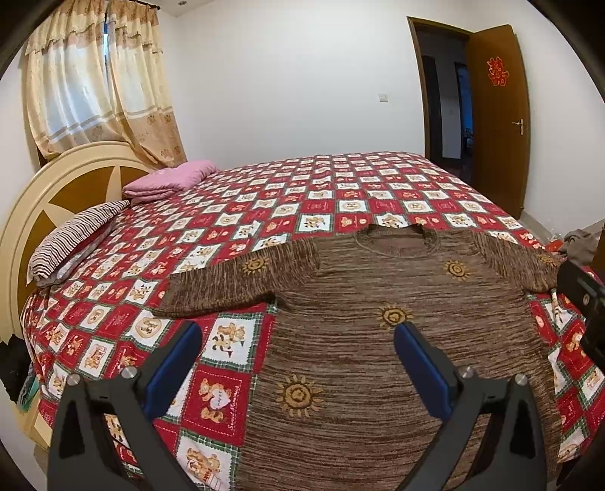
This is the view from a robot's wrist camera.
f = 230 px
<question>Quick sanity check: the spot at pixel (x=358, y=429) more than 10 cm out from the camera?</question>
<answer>Yes.</answer>
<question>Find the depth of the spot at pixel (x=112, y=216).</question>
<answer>82.5 cm.</answer>
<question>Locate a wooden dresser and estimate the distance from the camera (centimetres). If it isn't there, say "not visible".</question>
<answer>not visible</answer>
